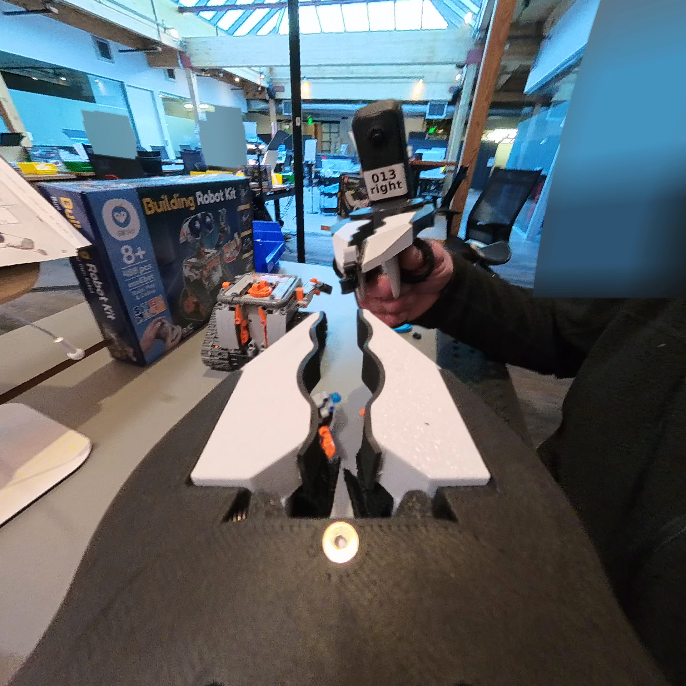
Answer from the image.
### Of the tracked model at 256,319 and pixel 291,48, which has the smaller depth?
It looks like the tracked model at 256,319 is nearer.

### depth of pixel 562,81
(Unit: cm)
I'd estimate 446 cm.

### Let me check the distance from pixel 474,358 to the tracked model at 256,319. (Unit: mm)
Straight line: 321 mm.

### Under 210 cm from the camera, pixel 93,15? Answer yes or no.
no

